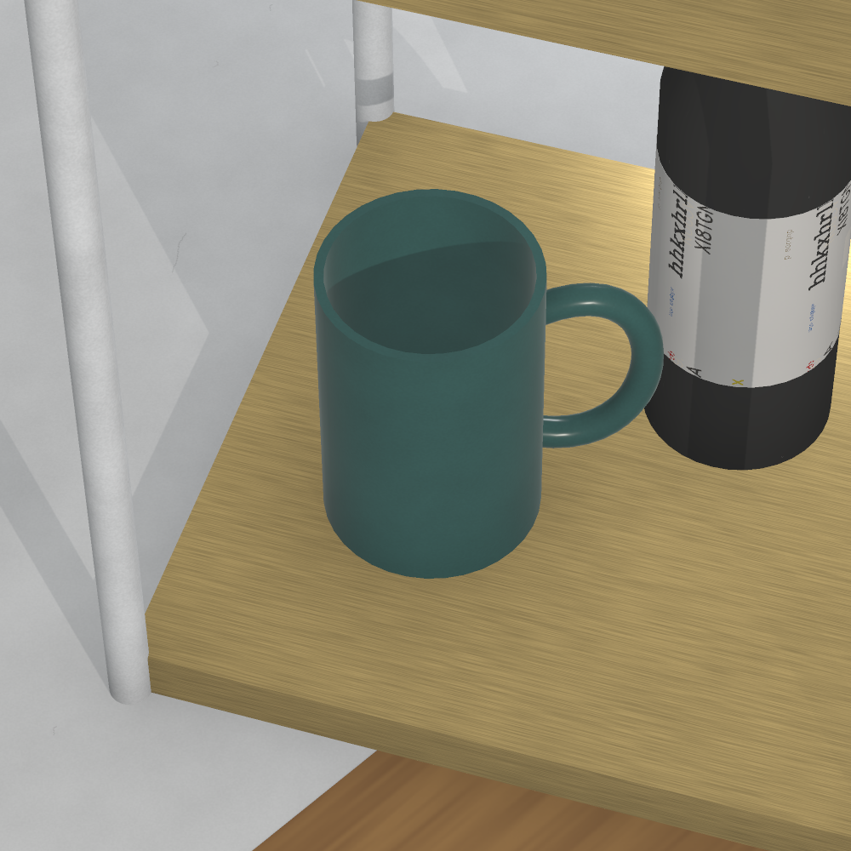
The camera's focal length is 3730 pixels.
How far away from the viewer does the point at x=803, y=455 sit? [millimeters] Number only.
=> 1173
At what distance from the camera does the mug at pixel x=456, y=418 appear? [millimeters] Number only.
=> 1086
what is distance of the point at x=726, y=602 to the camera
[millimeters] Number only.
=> 1137
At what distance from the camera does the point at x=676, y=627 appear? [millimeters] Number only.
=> 1131
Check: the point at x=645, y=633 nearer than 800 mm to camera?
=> No
